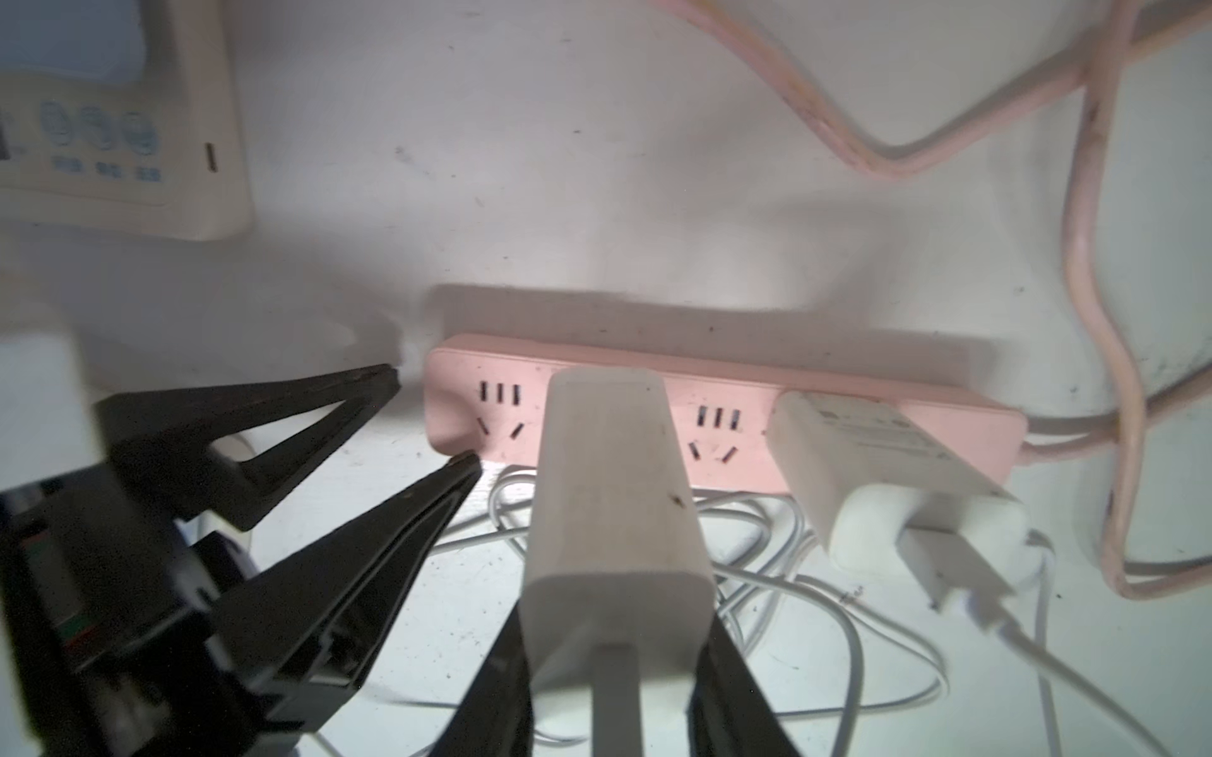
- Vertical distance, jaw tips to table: 10.2 centimeters
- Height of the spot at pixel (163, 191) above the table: 1.7 centimeters
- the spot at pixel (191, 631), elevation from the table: 10.5 centimeters
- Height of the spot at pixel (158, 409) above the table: 6.4 centimeters
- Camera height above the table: 17.3 centimeters
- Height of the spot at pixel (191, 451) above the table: 6.4 centimeters
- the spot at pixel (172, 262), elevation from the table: 0.0 centimeters
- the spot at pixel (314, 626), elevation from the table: 10.0 centimeters
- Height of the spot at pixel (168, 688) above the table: 11.2 centimeters
